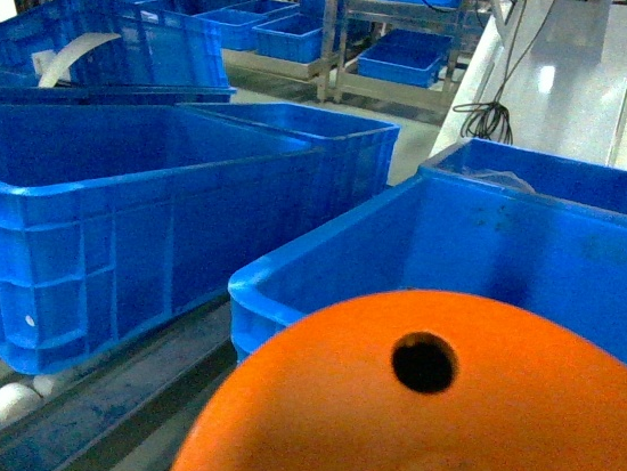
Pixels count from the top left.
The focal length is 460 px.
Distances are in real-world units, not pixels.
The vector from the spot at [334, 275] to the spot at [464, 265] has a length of two hundred ninety-two millimetres.
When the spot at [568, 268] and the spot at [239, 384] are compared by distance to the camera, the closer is the spot at [239, 384].
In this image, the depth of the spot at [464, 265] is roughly five hundred eighty-eight millimetres.
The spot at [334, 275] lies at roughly three hundred fifty-eight millimetres from the camera.
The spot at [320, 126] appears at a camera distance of one thousand one hundred thirty-eight millimetres.
